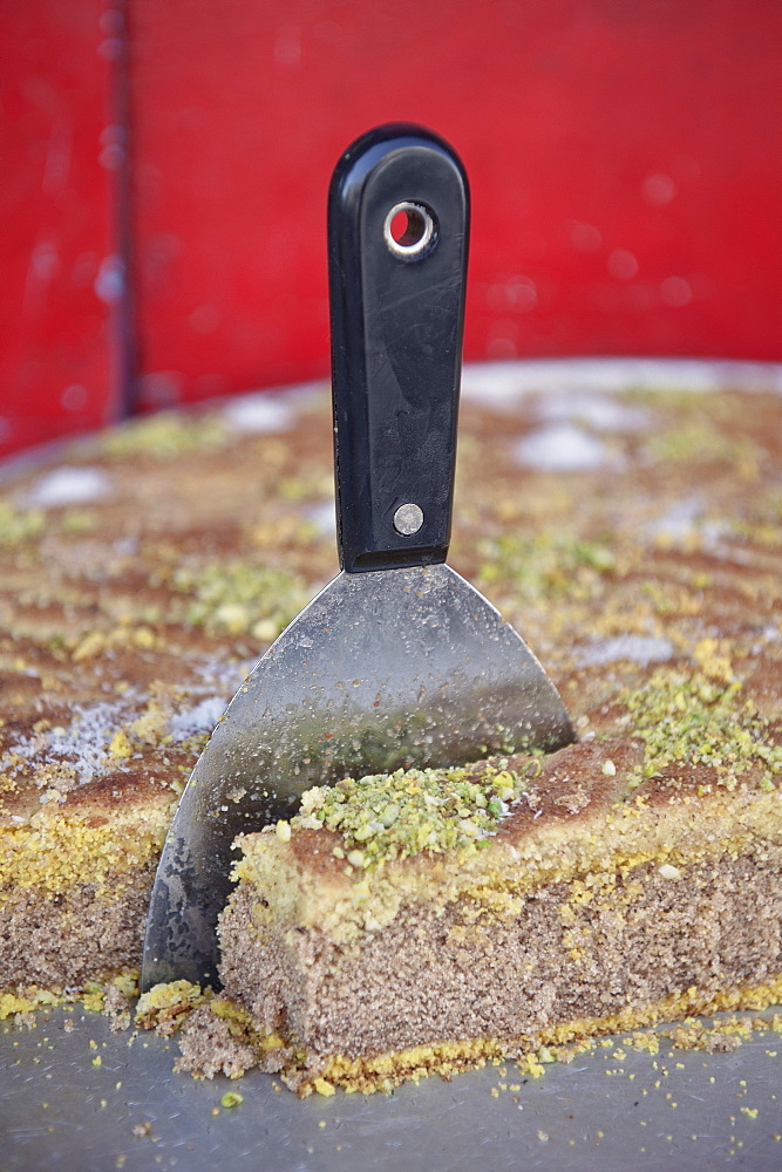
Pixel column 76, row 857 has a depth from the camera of 40.4 centimetres.
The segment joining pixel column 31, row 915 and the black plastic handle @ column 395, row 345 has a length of 16.2 centimetres.
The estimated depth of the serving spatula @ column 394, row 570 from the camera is 40.4 centimetres.
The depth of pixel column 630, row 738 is 43.3 centimetres.
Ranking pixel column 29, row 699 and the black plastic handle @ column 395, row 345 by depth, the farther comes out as pixel column 29, row 699.
